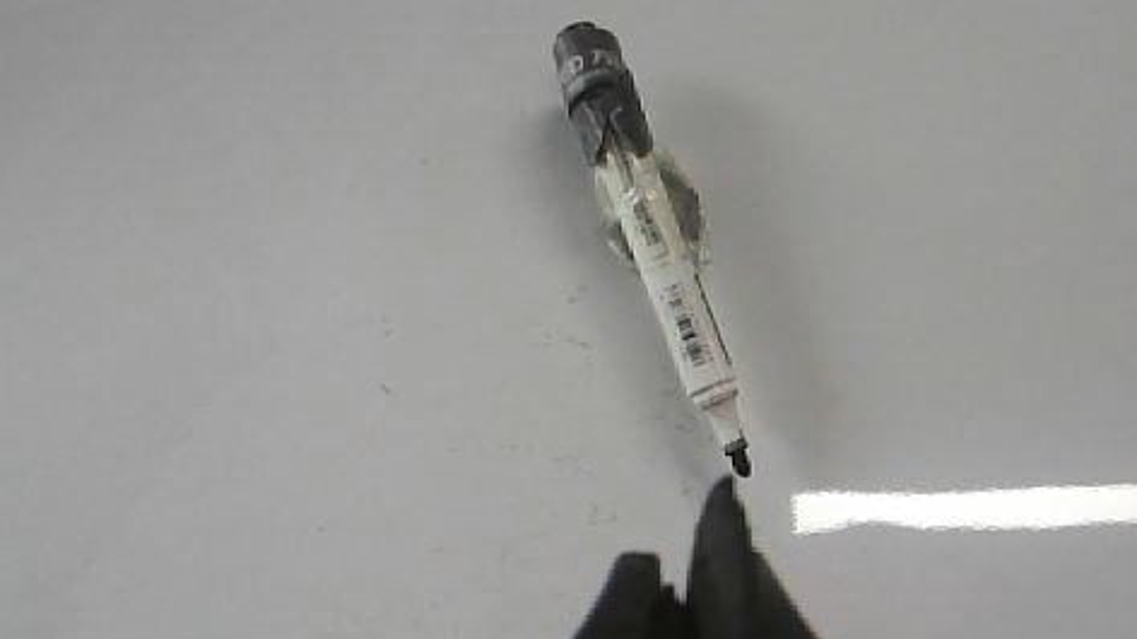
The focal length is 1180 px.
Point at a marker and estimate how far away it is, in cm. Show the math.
Pixel: (649, 201)
Edge pixels: (588, 22), (738, 473)
Size in the image = sqrt((738 - 588)**2 + (473 - 22)**2) = 475 px
True size ~ 13.4 cm
Distance = focal length * true size / size in the image = 1180 * 13.4 / 475 = 33.3 cm
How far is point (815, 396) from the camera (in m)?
0.34
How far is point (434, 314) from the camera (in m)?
0.35
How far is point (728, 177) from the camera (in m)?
0.36
